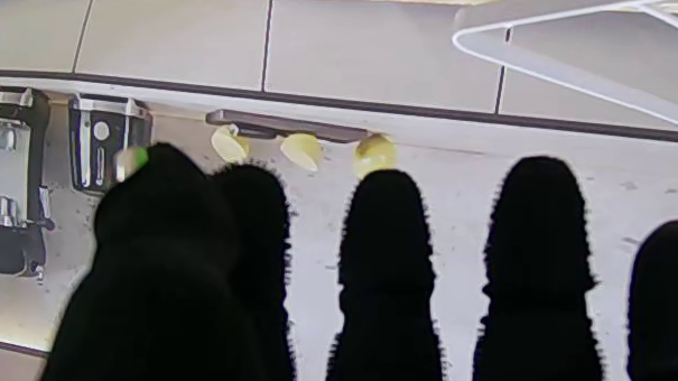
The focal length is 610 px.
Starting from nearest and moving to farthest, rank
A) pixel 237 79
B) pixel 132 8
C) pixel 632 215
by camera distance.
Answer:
pixel 632 215
pixel 237 79
pixel 132 8

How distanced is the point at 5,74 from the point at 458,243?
0.566 m

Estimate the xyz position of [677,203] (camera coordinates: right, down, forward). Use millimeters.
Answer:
(283, 10, 481)

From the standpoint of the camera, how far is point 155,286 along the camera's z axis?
6.8 centimetres

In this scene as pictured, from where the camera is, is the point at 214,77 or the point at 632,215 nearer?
the point at 632,215

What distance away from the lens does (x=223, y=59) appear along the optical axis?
0.648 metres

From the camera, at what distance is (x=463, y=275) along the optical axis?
55.6 cm

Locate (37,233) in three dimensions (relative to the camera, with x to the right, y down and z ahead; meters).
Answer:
(-0.338, 0.052, 0.741)

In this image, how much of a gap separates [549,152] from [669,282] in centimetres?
44.6

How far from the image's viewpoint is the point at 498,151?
0.539 meters

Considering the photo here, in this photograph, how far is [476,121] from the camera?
542 millimetres

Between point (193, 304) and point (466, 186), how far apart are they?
506 millimetres

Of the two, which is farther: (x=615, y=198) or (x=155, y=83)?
(x=155, y=83)

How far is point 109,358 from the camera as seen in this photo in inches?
2.57

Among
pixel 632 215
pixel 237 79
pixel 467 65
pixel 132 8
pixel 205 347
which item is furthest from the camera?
pixel 132 8

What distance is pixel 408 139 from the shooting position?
573mm

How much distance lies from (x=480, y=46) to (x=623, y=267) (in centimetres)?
32.9

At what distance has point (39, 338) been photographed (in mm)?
749

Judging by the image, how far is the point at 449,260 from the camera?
1.840 feet

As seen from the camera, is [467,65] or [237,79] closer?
[467,65]

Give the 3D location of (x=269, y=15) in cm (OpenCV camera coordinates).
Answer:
(-6.4, -16.9, 63.0)

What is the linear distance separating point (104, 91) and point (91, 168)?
0.279ft
